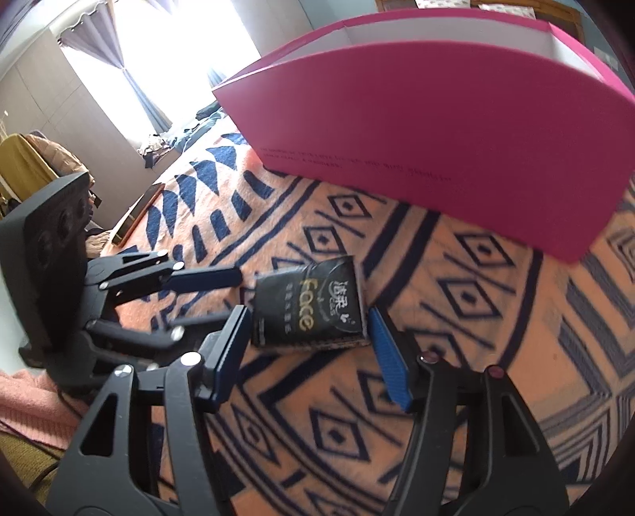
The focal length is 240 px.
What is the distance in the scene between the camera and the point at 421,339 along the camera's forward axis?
4.05 inches

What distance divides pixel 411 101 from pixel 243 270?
0.15 meters

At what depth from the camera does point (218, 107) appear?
5.953 ft

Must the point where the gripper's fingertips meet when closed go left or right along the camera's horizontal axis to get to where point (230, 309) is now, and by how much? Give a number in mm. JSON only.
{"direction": "left", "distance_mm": 55}

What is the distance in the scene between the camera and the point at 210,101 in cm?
193.6

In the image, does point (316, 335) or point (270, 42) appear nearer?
point (316, 335)

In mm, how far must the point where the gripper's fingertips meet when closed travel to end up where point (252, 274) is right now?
61

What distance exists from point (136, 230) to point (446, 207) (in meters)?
0.41

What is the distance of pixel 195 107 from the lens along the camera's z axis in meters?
1.89

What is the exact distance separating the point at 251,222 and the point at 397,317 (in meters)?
0.14

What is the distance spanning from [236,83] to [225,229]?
0.13 meters

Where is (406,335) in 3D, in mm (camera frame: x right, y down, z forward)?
(39, 34, 88)

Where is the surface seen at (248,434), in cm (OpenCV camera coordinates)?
(-3.3, 10.2, 10.5)

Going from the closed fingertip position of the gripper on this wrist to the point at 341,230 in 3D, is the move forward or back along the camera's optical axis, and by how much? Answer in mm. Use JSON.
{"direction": "forward", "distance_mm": 30}

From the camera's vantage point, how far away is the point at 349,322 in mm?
106

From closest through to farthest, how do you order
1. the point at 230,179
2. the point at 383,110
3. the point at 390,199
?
the point at 383,110, the point at 390,199, the point at 230,179

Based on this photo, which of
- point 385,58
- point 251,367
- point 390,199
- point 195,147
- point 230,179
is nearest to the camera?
point 385,58

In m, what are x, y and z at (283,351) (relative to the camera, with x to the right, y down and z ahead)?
(-0.014, 0.057, 0.129)

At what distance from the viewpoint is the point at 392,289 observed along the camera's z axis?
0.405ft

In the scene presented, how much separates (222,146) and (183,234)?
0.594ft

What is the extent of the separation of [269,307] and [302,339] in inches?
1.01

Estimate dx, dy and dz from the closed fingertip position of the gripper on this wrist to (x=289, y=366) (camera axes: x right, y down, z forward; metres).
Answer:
(-0.011, 0.026, -0.007)

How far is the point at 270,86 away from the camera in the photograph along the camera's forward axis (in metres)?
0.13

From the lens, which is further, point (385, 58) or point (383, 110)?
point (383, 110)

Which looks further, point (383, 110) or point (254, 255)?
point (254, 255)

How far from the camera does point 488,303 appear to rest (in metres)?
0.10

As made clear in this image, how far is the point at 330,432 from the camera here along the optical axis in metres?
0.09
